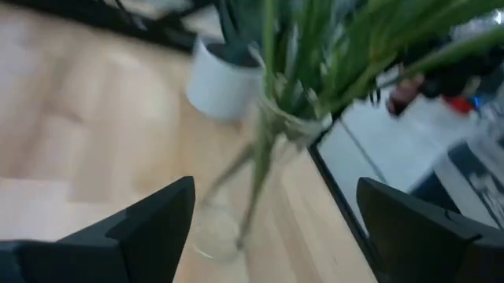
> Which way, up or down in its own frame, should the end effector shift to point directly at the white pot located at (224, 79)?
up
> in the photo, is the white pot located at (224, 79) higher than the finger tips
yes
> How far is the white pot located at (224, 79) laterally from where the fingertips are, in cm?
left: 4.7
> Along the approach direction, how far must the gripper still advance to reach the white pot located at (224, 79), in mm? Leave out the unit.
228
